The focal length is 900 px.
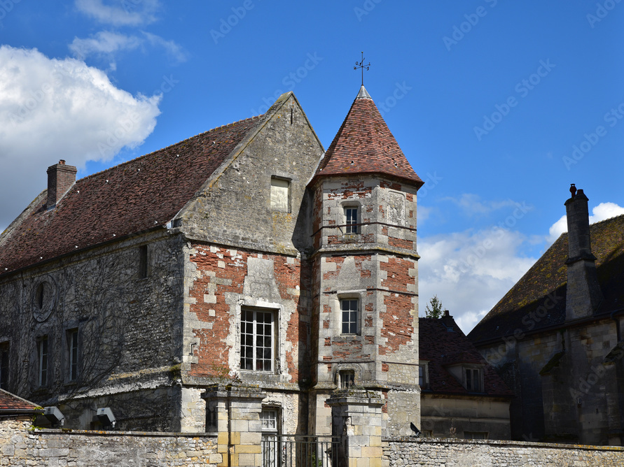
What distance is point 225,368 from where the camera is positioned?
24215mm

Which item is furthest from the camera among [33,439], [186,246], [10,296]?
[10,296]

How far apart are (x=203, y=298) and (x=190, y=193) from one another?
3.33 metres

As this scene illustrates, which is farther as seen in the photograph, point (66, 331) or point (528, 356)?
point (528, 356)

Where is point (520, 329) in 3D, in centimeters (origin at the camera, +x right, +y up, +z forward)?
(792, -367, 3429)

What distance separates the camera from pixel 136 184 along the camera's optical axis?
97.1ft

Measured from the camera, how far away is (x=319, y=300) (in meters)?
25.6

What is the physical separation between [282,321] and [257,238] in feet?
8.16

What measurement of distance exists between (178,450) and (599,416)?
1722 centimetres

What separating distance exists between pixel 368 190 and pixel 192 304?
19.6ft

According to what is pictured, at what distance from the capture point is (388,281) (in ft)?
82.8

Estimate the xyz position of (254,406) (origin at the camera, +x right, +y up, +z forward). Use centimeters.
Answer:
(-110, -332, 1728)

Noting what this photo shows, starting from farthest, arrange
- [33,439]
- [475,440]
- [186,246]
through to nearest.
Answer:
[186,246] → [475,440] → [33,439]

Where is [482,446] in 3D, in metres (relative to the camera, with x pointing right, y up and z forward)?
(3.83, -4.77, 20.16)

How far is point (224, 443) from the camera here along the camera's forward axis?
17.1m

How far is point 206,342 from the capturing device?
24033 millimetres

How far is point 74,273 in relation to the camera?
27912mm

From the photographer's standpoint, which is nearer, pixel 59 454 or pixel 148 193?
pixel 59 454

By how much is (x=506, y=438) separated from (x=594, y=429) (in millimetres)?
3056

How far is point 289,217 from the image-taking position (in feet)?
87.2

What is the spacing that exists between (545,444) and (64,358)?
14500 millimetres

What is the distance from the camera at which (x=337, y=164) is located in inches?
1034

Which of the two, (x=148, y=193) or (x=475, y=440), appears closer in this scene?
(x=475, y=440)
